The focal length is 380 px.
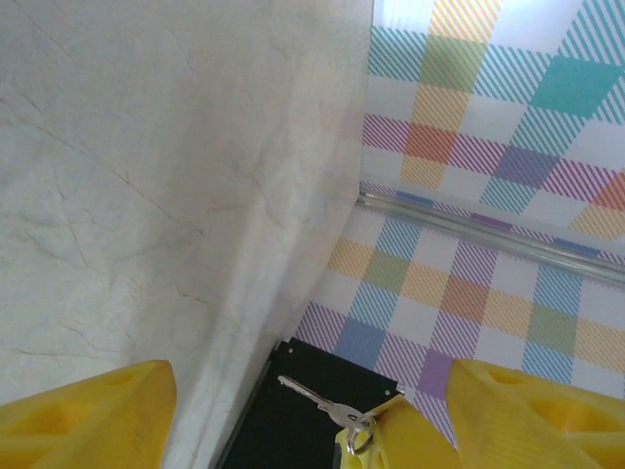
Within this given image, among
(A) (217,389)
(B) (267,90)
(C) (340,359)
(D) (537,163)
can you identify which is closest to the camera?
(B) (267,90)

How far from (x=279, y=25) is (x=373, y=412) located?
30.2cm

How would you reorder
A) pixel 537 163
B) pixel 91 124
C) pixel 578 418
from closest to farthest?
pixel 578 418 < pixel 91 124 < pixel 537 163

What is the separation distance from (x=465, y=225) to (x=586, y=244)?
0.242 m

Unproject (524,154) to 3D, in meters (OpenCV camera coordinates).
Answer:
(0.389, -0.144, 0.680)

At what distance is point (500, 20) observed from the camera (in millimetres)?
514

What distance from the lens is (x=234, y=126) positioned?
11.89 inches

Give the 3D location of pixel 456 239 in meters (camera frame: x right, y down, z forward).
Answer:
(0.352, 0.010, 0.901)

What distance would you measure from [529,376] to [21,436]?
0.307 ft

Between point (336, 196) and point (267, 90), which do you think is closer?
point (267, 90)

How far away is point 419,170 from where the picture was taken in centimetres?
82.3

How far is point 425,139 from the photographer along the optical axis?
2.430 feet

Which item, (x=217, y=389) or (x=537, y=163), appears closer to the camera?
(x=217, y=389)

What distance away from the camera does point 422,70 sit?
620 mm

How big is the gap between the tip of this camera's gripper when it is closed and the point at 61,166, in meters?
0.154

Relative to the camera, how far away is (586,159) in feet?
2.093

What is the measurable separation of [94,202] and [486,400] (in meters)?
0.198

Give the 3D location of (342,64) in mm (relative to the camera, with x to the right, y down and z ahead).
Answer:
(46, -220, 493)

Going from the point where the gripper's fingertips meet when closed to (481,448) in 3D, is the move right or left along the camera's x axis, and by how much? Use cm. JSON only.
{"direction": "right", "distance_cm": 3.5}

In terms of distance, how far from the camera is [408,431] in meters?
0.128

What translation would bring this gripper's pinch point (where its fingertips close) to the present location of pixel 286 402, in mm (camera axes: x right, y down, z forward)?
(-31, 214, 481)

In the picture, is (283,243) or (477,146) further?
(477,146)

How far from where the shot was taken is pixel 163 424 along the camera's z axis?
87 mm

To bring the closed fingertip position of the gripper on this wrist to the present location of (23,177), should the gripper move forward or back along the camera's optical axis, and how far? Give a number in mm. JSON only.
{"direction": "forward", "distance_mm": 67}

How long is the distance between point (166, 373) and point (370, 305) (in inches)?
30.59

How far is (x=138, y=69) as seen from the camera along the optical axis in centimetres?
19.6

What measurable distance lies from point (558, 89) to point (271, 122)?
1.527 feet
